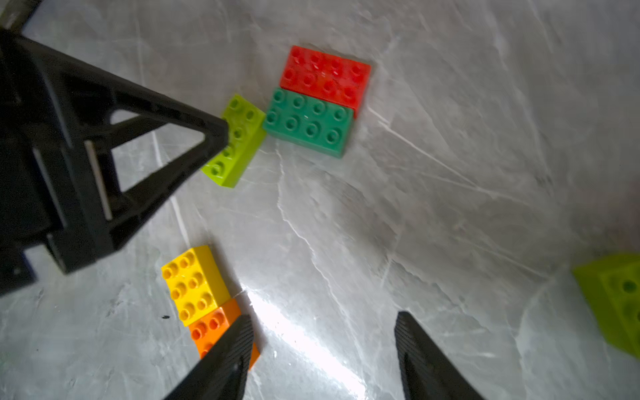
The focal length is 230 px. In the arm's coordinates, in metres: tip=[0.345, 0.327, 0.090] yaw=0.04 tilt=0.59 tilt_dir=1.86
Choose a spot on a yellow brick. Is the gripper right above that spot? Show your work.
Yellow brick: at (193, 284)
Where the gripper would land: (336, 280)
Offset right in the image ≈ -0.109 m
Offset up in the image ≈ -0.004 m
Image right, in the arm's axes = (cos(yaw), sin(yaw)) = (cos(0.04), sin(0.04)) = (0.999, 0.040)
Image up, in the arm's axes = (-sin(yaw), cos(yaw)) = (-0.040, 0.999)
Move = offset right * image right + offset up * image up = -0.109 * (0.999, 0.040) + (-0.004) * (-0.040, 0.999) = (-0.109, -0.008) m
Goal = tip + move = (0.345, 0.327) + (-0.109, -0.008) = (0.236, 0.319) m
Length of the move = sqrt((-0.109)^2 + (-0.008)^2) = 0.109 m
Lined up (within 0.02 m)? 0.109 >= 0.02, so no
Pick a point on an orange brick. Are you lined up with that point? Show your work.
Orange brick: at (214, 329)
Where the gripper would land: (336, 280)
Offset right in the image ≈ -0.088 m
Offset up in the image ≈ -0.032 m
Image right, in the arm's axes = (cos(yaw), sin(yaw)) = (cos(0.04), sin(0.04)) = (0.999, 0.040)
Image up, in the arm's axes = (-sin(yaw), cos(yaw)) = (-0.040, 0.999)
Move = offset right * image right + offset up * image up = -0.088 * (0.999, 0.040) + (-0.032) * (-0.040, 0.999) = (-0.087, -0.035) m
Goal = tip + move = (0.345, 0.327) + (-0.087, -0.035) = (0.258, 0.292) m
Length of the move = sqrt((-0.087)^2 + (-0.035)^2) = 0.094 m
Lined up (within 0.02 m)? 0.094 >= 0.02, so no
